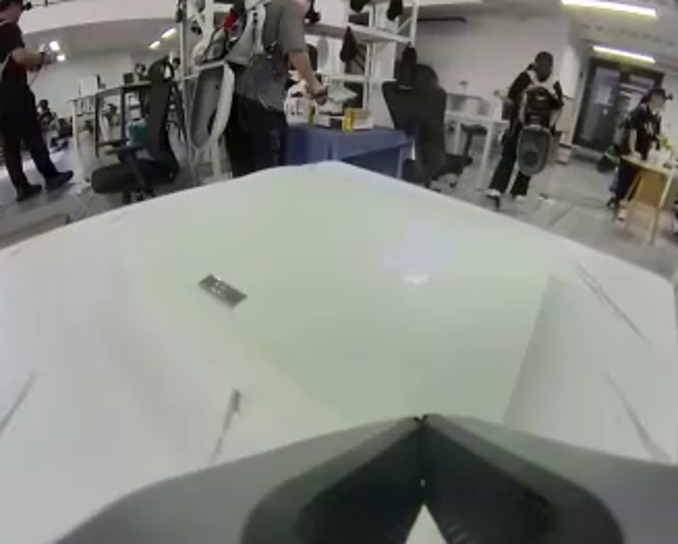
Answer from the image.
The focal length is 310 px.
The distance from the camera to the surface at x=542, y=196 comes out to 10.1ft.
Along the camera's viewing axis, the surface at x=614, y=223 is 8.4ft out.
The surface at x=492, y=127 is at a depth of 9.3ft.
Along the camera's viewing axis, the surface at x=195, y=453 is 0.5ft out.
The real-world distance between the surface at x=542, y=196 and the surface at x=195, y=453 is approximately 12.9ft.
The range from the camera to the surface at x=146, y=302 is 0.9ft.
